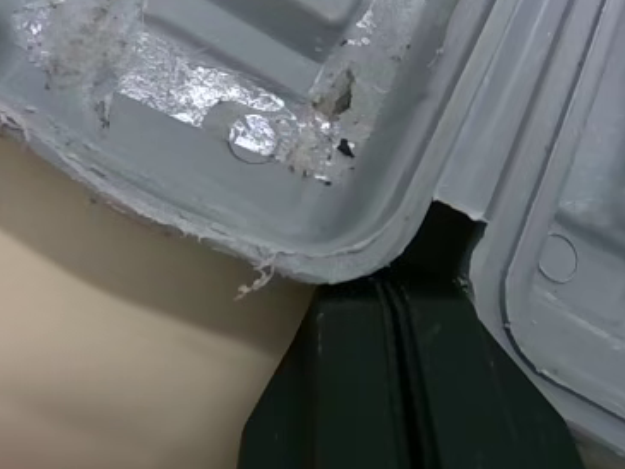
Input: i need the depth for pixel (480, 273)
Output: 3.3 inches
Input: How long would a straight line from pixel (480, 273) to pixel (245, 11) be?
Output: 2.0 inches
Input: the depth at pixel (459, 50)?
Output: 3.6 inches
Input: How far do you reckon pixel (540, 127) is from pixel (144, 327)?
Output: 2.5 inches
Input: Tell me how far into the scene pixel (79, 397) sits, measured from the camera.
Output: 3.7 inches
